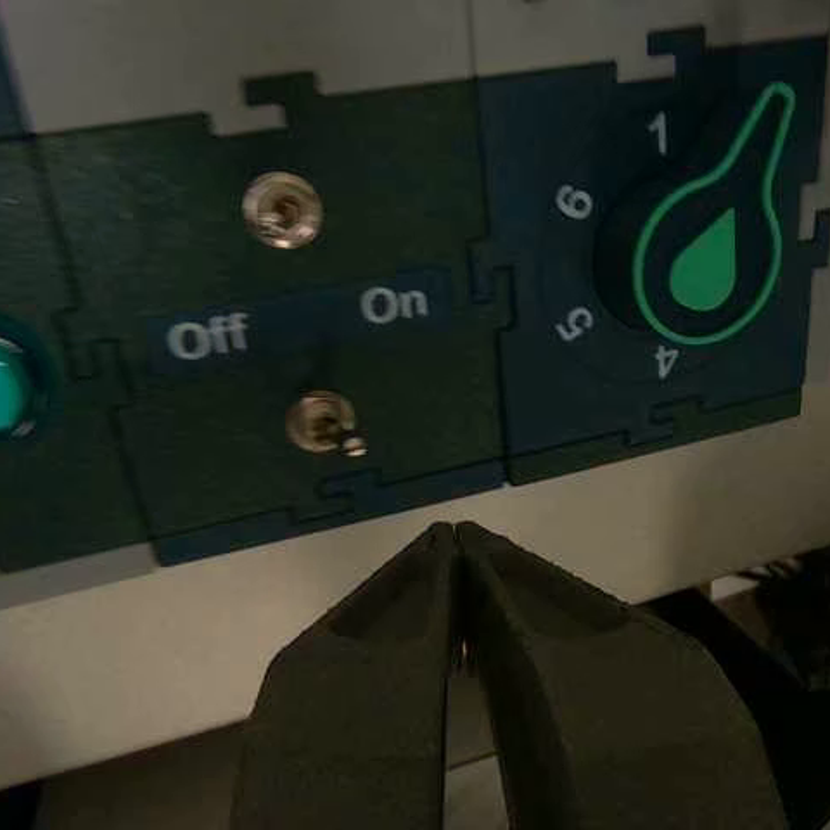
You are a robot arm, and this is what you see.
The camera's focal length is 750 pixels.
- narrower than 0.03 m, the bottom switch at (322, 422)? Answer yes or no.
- Yes
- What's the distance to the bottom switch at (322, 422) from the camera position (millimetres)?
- 198 mm
